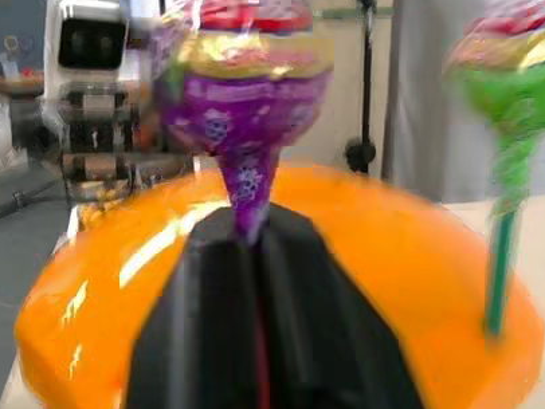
Input: What distance separates the surface at [197, 12] from the camera (inches)? Leave out the unit.
Output: 3.5
Input: ok so the surface at [177, 136] and the surface at [113, 144], which one is further away from the camera in this shot
Output: surface at [113, 144]
Input: Measure how far the surface at [197, 12] and the surface at [279, 252] are from each other. [inches] Leave out the unit.
Output: 1.7
Input: I'd like the distance from the camera to the surface at [279, 252]. [inches] Leave out the unit.
Output: 3.2
Input: Work out how far the surface at [113, 144] is from the surface at [239, 61]. [inches] Leave out the unit.
Output: 10.2
Input: Measure the straight-line distance from the surface at [290, 71] to the surface at [177, 136]. [inches] Leave out the unit.
Output: 0.8
Input: Is the surface at [290, 71] at less than 2 in from the camera?
Output: no
Input: Give me the range from the camera to the surface at [239, 61]. [inches] Leave out the unit.
Output: 3.3
